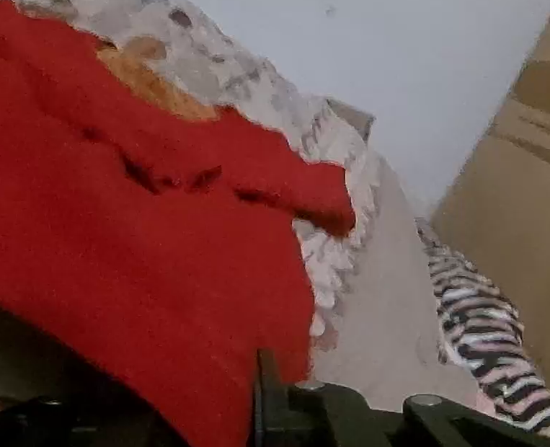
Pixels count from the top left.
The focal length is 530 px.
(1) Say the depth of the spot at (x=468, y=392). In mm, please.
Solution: 354 mm
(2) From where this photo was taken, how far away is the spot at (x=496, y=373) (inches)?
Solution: 21.1 in
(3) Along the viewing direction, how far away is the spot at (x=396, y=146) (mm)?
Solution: 1674 mm
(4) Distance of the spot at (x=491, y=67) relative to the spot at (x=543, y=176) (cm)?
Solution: 56.3 cm
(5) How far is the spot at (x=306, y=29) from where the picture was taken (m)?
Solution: 1.584 m
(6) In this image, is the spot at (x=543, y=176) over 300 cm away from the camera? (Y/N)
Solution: N
